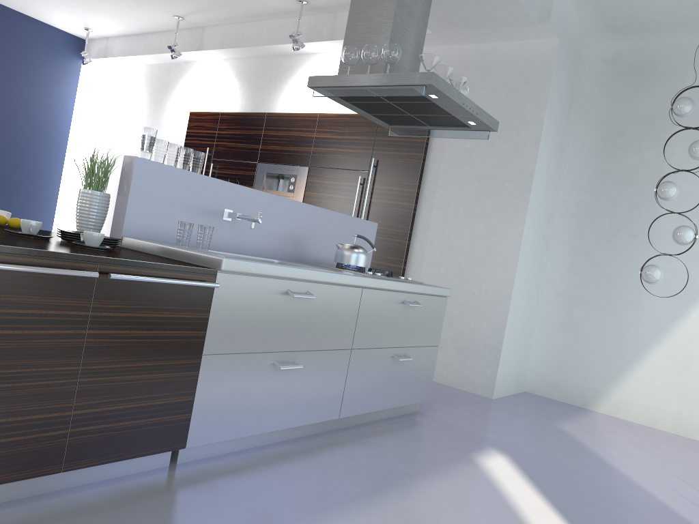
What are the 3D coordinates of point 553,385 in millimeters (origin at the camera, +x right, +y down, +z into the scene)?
(1977, 1198, 5853)

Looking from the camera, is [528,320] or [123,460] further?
[528,320]

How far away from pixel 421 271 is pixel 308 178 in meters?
1.74

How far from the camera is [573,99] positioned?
5807mm

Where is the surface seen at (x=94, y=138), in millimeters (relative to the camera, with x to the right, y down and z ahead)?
(-3913, -1901, 9290)

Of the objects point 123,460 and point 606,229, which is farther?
point 606,229

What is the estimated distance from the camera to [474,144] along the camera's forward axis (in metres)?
5.63

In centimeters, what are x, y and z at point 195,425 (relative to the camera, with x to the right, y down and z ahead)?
(-65, 69, 256)

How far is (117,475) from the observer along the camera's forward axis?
2.36 m

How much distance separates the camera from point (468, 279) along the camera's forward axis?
554cm

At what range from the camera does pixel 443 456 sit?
11.1 feet

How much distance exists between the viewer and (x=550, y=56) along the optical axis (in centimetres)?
530

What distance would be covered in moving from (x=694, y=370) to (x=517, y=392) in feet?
4.97

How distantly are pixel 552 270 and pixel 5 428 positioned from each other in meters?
5.11

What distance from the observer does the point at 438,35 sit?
569 cm

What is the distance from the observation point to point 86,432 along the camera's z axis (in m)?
2.15

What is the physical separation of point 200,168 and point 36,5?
6.37 metres

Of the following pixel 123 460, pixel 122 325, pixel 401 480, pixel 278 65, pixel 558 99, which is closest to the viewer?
pixel 122 325

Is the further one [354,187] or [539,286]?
[354,187]

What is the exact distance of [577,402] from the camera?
5717 mm

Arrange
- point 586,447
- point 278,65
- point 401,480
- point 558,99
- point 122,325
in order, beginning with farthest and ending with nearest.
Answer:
point 278,65 > point 558,99 > point 586,447 > point 401,480 > point 122,325

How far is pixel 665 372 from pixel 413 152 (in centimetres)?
303

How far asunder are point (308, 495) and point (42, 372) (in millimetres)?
1161
